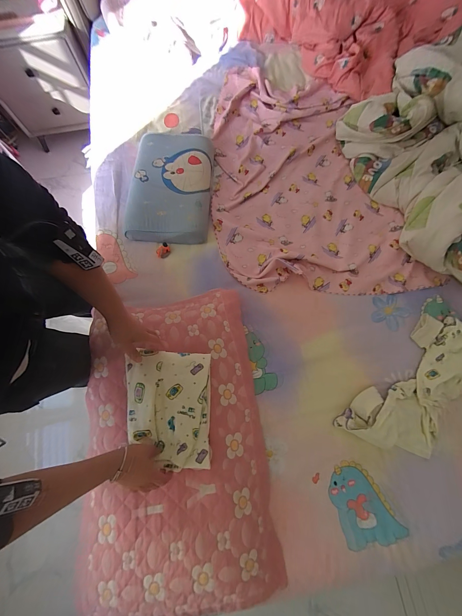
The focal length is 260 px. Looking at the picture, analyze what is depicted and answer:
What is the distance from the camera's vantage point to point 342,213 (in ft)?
2.949

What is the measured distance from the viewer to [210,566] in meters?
0.546

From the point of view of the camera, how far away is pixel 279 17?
1.078 meters

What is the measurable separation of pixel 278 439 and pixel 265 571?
270mm

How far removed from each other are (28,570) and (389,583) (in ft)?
4.851

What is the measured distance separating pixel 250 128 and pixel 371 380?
99.9 cm

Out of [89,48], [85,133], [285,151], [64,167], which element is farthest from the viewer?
[64,167]

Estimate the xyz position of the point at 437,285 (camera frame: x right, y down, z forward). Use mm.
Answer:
(662, -74, 825)

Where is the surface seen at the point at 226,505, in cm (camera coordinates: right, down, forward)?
(-1.0, 44.4, 57.8)

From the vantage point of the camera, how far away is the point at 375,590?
106.2 centimetres

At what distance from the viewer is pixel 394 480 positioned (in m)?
0.669

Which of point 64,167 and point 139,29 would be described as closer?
point 139,29

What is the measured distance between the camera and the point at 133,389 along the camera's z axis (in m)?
0.584

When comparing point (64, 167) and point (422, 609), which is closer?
point (422, 609)

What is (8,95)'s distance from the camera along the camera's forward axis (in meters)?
1.257

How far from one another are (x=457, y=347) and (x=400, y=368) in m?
0.169

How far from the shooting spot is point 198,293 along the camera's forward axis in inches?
32.12

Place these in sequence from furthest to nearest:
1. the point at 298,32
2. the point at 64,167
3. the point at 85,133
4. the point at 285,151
the point at 64,167 > the point at 85,133 > the point at 298,32 > the point at 285,151

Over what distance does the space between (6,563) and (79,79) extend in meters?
2.155

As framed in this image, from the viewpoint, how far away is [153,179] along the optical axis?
0.864 meters

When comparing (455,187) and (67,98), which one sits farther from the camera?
(67,98)

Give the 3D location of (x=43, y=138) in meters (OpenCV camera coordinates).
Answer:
(-1.061, -0.962, 1.461)

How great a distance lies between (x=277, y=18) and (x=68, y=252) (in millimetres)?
1430
